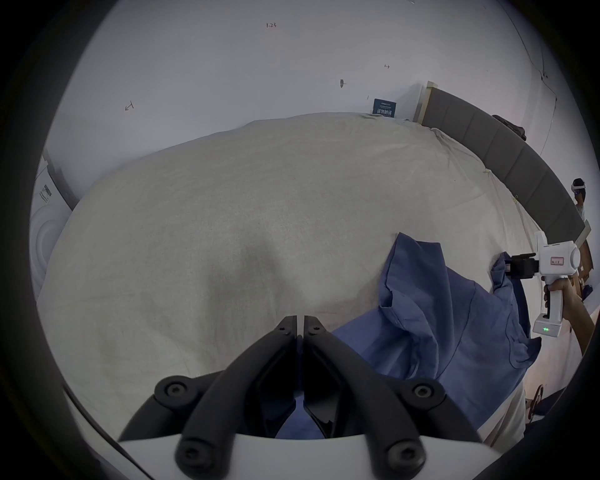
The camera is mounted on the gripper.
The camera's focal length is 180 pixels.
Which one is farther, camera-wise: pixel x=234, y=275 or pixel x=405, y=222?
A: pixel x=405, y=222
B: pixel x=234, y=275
A

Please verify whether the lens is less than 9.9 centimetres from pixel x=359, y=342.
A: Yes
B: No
B

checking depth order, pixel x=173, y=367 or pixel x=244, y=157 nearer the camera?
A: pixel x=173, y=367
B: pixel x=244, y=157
A

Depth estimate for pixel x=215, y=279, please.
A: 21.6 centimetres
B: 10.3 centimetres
A

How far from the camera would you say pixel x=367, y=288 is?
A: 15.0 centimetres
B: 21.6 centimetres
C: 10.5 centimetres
B

